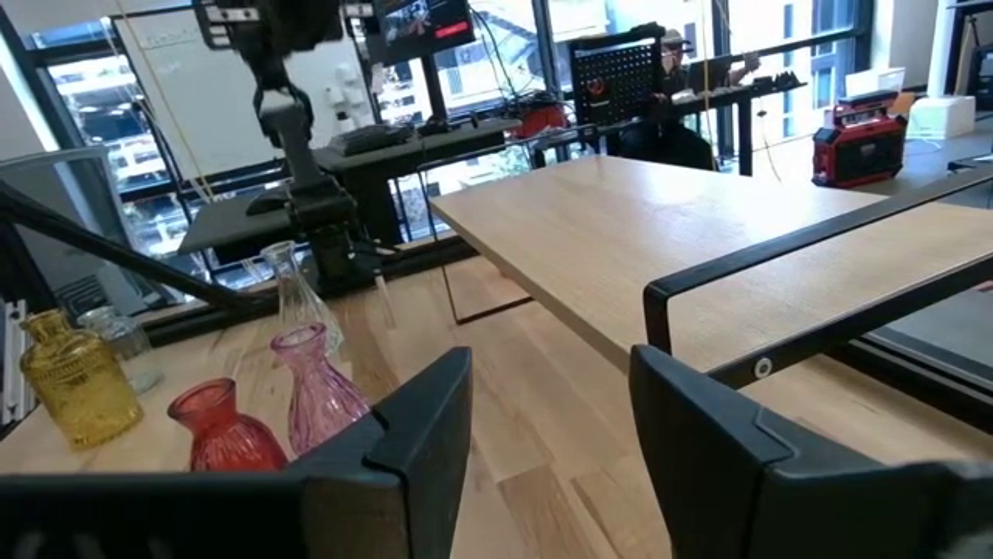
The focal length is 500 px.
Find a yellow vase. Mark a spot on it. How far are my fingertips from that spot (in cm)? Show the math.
Where the fingertips would meet: at (554, 366), depth ≈ 10.9 cm
Yellow vase: at (70, 367), depth ≈ 45.3 cm
Forward = object depth - fingertip depth = 45.3 - 10.9 = 34.4 cm
Right of the fingertips ≈ -40.8 cm
Down from the fingertips ≈ 6.0 cm
Straight-line distance = sqrt(forward^2 + right^2 + down^2) = sqrt(34.4^2 + (-40.8)^2 + 6.0^2) = 53.7 cm
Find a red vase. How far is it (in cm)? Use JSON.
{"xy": [236, 447], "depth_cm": 29.5}
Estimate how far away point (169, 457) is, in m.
0.43
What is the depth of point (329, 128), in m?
3.19
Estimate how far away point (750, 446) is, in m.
0.06
